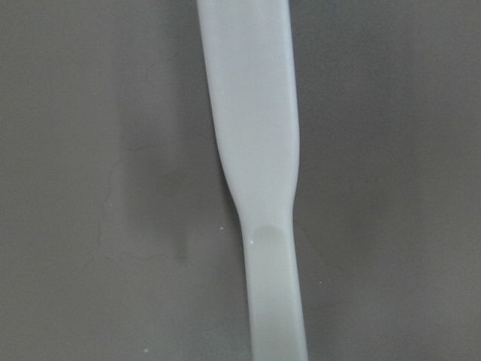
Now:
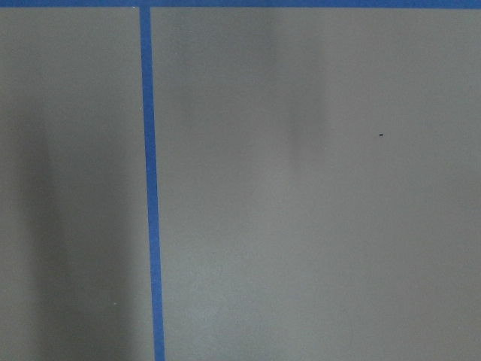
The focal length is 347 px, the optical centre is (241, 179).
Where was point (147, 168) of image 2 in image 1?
out of view
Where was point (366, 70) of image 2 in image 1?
out of view
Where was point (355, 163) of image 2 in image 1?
out of view
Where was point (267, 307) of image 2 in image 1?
out of view
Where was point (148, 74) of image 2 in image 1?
out of view
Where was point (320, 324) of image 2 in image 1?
out of view
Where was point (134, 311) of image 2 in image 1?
out of view
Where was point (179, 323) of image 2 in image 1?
out of view
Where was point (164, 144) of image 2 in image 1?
out of view
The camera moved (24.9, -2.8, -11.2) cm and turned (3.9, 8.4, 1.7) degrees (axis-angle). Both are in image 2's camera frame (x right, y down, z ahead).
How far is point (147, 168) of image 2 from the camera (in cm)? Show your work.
Match in image 1: out of view, so can't triangulate
Depth ≈ 33.8 cm
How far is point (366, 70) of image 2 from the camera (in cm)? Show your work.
Match in image 1: out of view, so can't triangulate
Depth ≈ 35.1 cm
